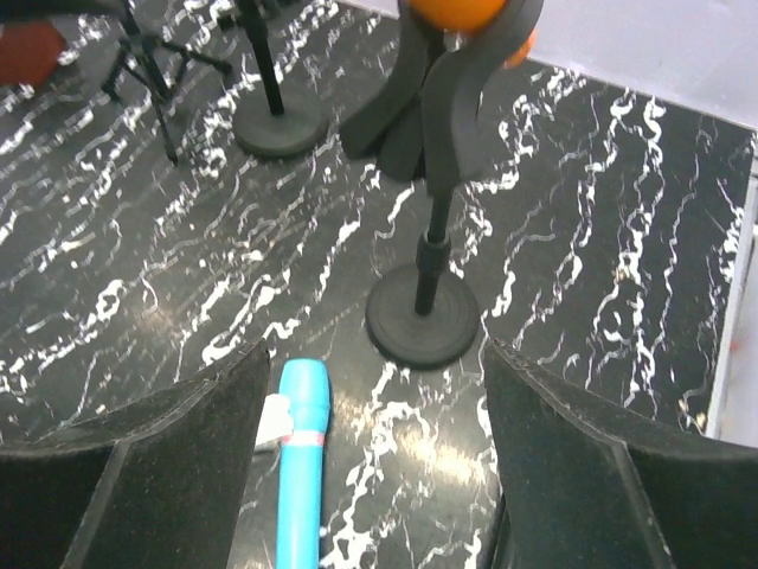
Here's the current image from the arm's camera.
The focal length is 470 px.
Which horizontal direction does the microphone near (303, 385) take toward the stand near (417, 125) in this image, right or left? right
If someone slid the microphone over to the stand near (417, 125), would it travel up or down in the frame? up
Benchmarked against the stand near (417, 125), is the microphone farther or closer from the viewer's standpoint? farther
